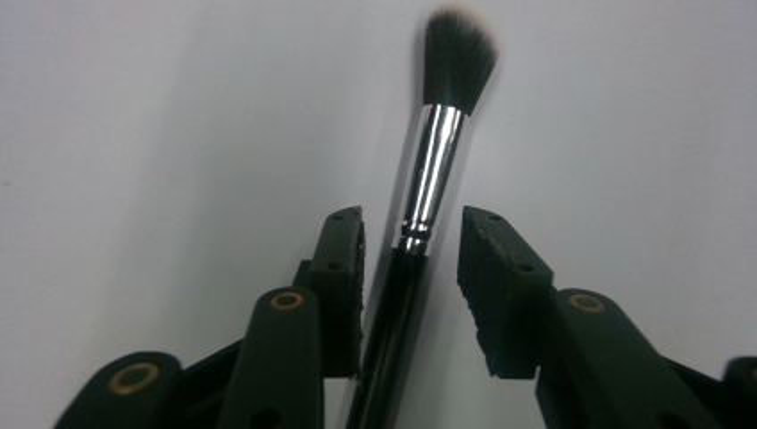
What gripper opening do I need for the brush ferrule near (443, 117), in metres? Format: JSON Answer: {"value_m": 0.011}
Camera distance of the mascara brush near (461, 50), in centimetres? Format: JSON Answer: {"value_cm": 12.6}
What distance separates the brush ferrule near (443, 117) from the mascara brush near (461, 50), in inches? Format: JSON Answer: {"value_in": 0.9}
